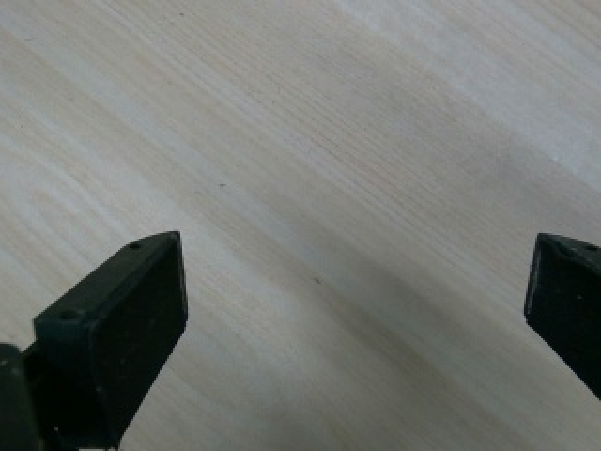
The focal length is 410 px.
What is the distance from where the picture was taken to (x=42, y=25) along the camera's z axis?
0.159 metres

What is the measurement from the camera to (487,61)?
0.138 metres

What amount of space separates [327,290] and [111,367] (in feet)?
0.284

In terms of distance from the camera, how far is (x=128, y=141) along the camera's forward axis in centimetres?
15.4

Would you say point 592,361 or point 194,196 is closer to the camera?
point 592,361

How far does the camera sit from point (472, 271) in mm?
138

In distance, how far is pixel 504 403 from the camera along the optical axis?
0.448ft

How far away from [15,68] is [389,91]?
141mm

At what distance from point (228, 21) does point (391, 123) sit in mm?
70

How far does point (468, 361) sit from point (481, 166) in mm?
68

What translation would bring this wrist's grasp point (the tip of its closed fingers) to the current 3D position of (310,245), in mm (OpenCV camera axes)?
(-11, 1, 33)

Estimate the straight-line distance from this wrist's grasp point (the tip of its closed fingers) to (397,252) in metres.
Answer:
0.035

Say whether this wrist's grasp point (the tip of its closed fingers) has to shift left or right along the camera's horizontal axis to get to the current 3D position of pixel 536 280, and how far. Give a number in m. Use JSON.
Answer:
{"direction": "right", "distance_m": 0.039}

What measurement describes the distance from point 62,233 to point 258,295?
0.078 m

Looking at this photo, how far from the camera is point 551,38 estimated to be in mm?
135

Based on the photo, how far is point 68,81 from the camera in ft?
0.515

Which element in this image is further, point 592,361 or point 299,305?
point 299,305

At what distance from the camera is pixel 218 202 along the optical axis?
14.9cm

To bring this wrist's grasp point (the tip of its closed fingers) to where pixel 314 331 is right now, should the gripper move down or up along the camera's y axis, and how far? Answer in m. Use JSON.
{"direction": "down", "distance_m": 0.031}

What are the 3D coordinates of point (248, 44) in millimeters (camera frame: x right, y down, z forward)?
(-19, -66, 148)

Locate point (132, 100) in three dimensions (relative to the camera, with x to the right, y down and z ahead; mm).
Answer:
(-62, -46, 154)

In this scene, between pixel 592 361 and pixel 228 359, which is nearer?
pixel 592 361

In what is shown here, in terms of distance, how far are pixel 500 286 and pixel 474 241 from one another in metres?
0.018

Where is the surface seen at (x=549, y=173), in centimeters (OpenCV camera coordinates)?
(8.6, -1.8, 13.6)

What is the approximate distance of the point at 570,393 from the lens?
0.439 ft
